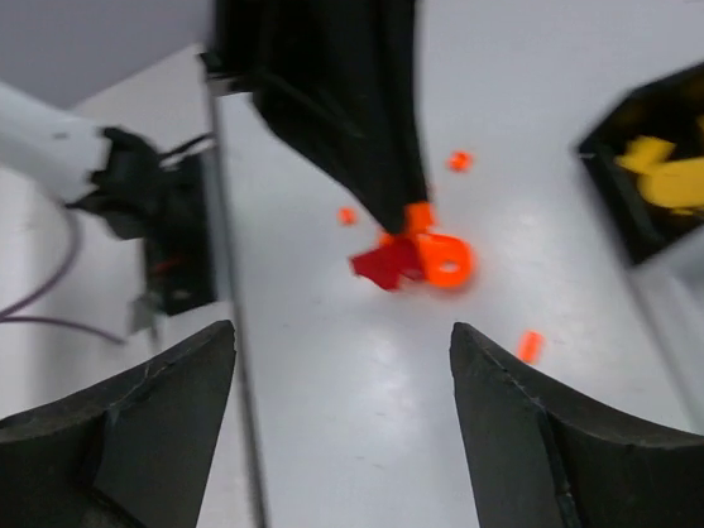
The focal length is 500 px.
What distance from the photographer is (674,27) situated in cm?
45.4

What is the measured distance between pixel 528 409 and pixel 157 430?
0.070 meters

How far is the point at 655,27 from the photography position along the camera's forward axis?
461 millimetres

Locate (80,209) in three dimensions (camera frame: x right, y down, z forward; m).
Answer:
(-0.249, -0.050, 0.456)

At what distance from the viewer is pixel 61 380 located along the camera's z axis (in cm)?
59.0

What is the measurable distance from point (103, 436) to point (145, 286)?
1.792ft

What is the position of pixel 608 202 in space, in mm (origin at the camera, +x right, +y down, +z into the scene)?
(202, -48, 386)

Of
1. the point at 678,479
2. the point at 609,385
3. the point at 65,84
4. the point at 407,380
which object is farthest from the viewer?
the point at 65,84

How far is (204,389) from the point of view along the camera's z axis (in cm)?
12.4

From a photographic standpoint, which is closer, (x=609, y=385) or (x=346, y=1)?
(x=346, y=1)

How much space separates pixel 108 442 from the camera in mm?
78

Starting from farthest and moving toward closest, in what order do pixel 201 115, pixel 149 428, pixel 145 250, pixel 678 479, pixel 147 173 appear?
pixel 201 115, pixel 145 250, pixel 147 173, pixel 149 428, pixel 678 479

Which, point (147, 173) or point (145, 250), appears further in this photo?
point (145, 250)

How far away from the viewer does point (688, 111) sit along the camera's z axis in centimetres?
38.8

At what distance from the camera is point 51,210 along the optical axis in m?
0.708

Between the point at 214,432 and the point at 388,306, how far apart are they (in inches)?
13.19

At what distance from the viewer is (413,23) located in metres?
0.180

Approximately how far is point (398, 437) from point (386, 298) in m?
0.124

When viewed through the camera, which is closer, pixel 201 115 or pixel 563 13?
pixel 563 13

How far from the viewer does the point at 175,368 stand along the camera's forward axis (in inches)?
4.17

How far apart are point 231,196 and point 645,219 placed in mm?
425

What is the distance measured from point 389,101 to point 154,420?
0.134m

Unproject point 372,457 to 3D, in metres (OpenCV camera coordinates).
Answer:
(0.017, 0.164, 0.416)
